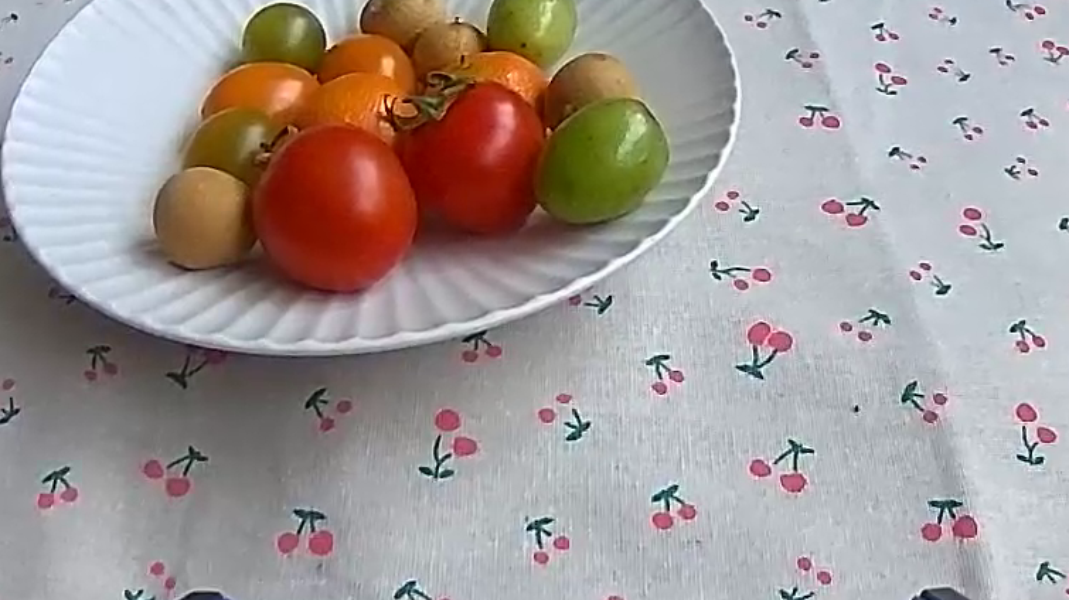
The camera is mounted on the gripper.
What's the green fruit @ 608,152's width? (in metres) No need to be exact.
approx. 0.03 m

